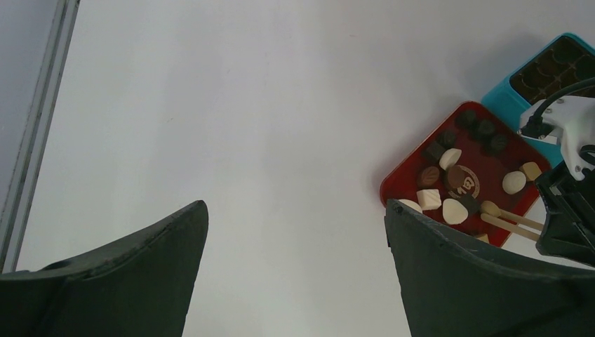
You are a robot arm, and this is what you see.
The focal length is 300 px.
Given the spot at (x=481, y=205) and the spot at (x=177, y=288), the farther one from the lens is the spot at (x=481, y=205).
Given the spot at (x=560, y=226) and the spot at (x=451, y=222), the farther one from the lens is the spot at (x=451, y=222).
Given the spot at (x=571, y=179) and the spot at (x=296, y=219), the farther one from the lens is the spot at (x=296, y=219).
